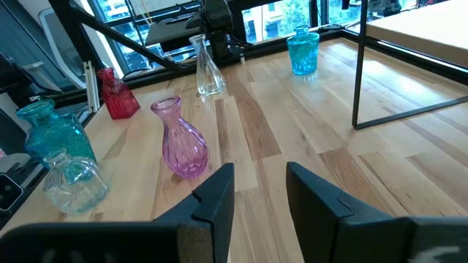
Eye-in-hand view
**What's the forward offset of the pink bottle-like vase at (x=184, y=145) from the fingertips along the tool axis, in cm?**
18.4

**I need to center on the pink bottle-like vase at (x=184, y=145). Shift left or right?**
left

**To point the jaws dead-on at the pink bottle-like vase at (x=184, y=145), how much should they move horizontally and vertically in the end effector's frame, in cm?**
left: 8.0 / down: 6.7

